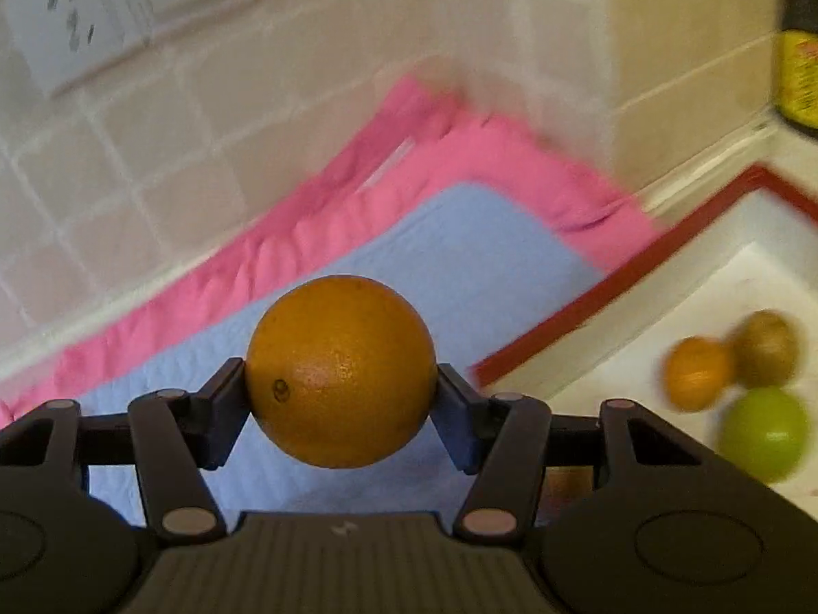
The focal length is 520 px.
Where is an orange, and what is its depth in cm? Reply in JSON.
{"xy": [340, 370], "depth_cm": 11.3}
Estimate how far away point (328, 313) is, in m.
0.12
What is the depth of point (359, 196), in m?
0.42
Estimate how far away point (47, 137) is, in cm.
33.2
